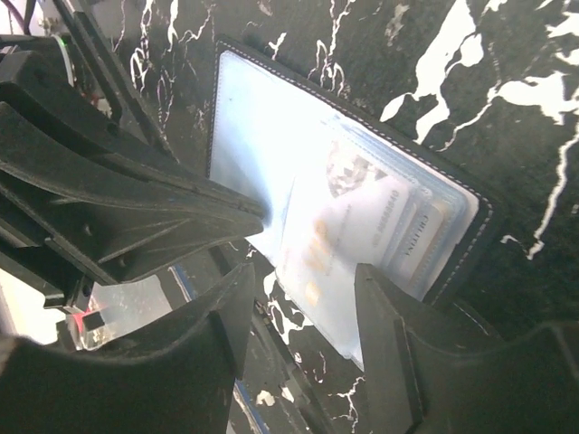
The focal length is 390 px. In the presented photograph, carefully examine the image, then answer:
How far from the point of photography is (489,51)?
10.9 cm

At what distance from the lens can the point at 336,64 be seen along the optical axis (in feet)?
0.503

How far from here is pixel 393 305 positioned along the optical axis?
0.101 meters

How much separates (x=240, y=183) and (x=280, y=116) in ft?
0.170

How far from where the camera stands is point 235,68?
0.618ft

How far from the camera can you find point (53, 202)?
159mm

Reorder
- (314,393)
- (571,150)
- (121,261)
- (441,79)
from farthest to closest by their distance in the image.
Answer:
(314,393), (121,261), (441,79), (571,150)

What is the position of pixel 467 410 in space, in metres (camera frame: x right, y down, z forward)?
(0.026, 0.028, 0.055)

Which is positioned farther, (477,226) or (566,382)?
(477,226)

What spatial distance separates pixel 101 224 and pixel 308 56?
119 millimetres

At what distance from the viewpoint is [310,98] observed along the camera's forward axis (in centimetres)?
16.1

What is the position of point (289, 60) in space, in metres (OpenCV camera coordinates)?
(0.000, -0.070, 0.174)

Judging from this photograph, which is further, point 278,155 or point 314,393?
point 314,393

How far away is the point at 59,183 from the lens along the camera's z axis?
14.8 centimetres

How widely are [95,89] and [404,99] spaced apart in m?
0.350

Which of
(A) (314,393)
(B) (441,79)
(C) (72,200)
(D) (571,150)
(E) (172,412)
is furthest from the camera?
(A) (314,393)

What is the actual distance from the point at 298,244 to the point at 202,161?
11.3 centimetres

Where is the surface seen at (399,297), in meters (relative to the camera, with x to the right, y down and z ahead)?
(0.031, 0.022, 0.109)

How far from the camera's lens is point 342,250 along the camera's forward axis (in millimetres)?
160

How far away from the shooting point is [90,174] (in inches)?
6.23

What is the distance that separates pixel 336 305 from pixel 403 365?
0.089 metres

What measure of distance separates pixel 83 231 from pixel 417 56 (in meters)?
0.153
